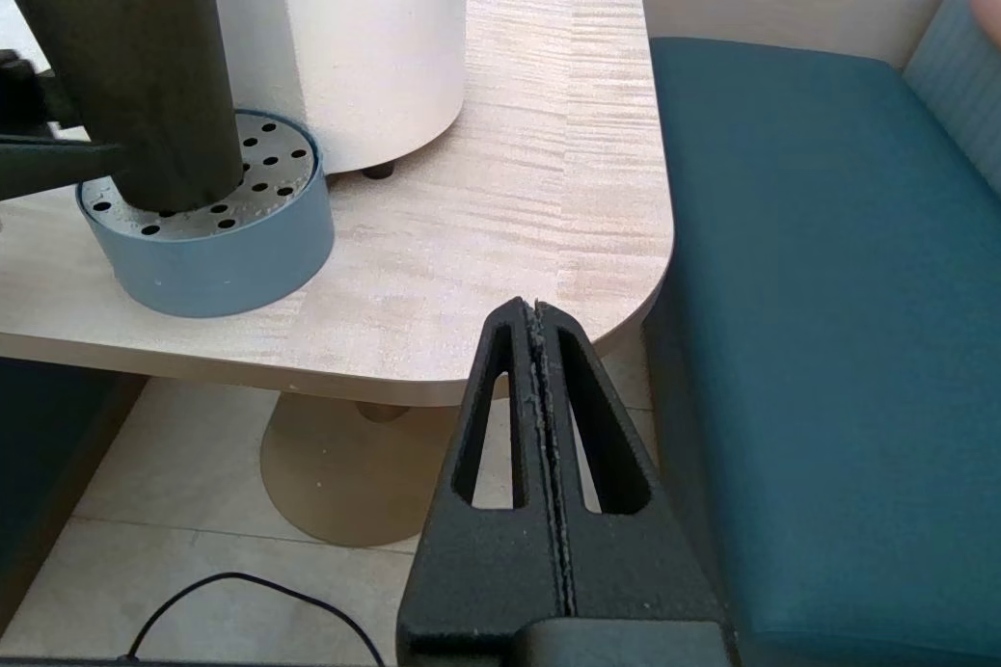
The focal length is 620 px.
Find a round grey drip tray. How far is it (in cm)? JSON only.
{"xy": [210, 261], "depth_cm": 29.4}
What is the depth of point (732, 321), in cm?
75.6
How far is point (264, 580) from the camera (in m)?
0.979
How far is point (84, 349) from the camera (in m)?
0.309
